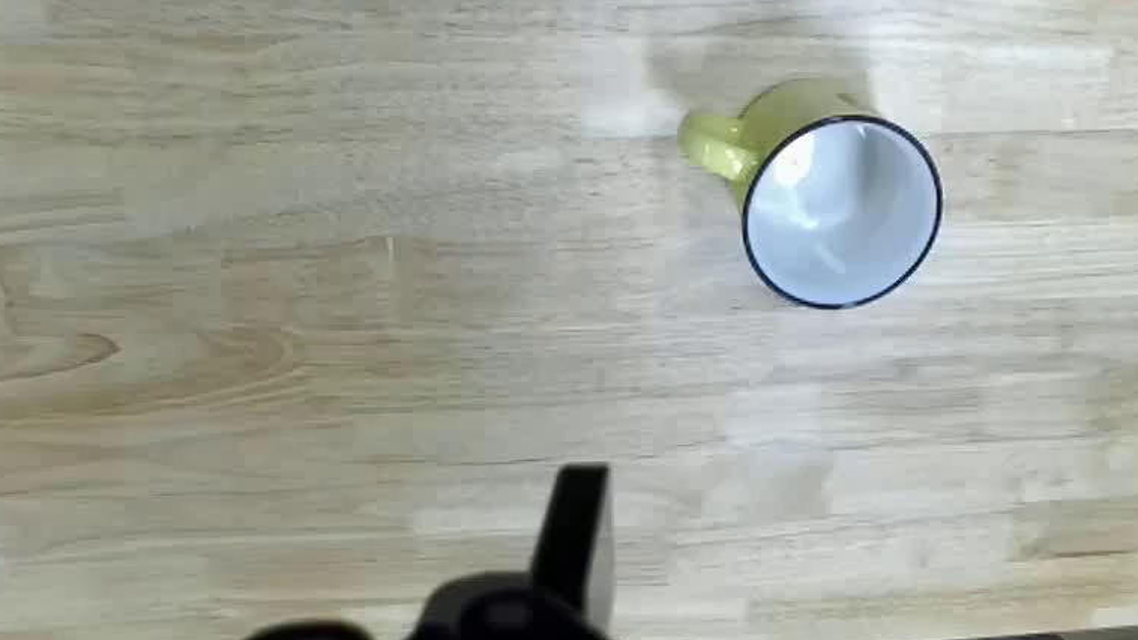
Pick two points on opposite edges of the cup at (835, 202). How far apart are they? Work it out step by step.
Physical span ≈ 11.6 cm
Edge pixels: (767, 90), (889, 290)
Span in the image = √((889 - 767)² + (290 - 90)²) = 234 px
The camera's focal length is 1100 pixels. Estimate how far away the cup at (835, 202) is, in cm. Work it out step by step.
Depth = focal length · physical span / span in the image = 1100 · 11.6 / 234 = 54.5 cm
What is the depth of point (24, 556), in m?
0.648
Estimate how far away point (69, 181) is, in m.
0.541
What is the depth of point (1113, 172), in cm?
61.8
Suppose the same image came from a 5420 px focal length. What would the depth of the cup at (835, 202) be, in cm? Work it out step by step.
Depth = focal length · physical span / span in the image = 5420 · 11.6 / 234 = 268.7 cm
